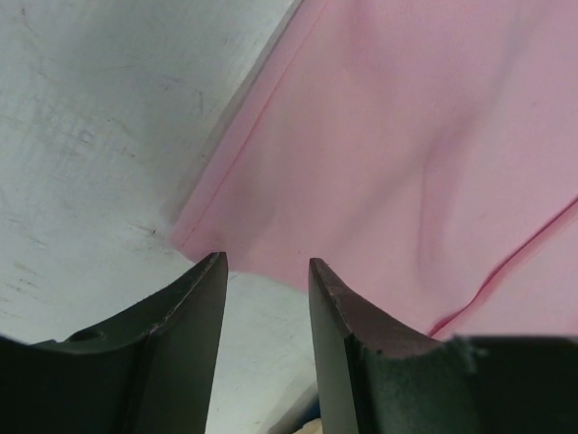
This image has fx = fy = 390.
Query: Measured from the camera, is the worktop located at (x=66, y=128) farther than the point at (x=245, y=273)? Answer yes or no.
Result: no
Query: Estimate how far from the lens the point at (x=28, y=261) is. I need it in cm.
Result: approx. 15.8cm
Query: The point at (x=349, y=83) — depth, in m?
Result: approx. 0.155m
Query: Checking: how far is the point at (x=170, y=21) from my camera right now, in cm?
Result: approx. 12.7cm
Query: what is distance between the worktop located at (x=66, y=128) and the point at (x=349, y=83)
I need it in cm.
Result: approx. 10.7cm
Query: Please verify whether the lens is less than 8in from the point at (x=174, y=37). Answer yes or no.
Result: yes
